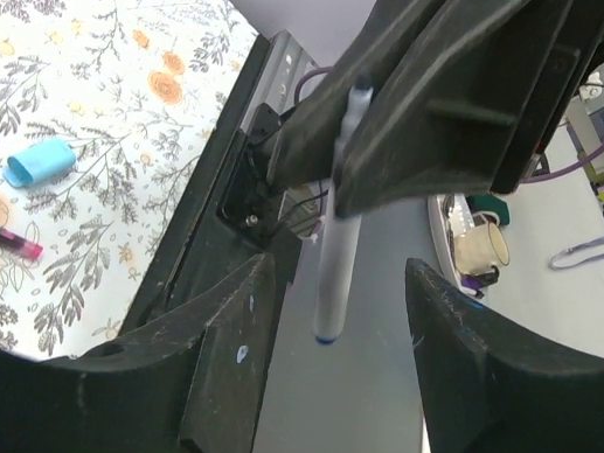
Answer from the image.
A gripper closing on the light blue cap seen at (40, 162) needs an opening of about 0.025m.
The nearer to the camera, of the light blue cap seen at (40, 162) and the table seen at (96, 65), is the light blue cap.
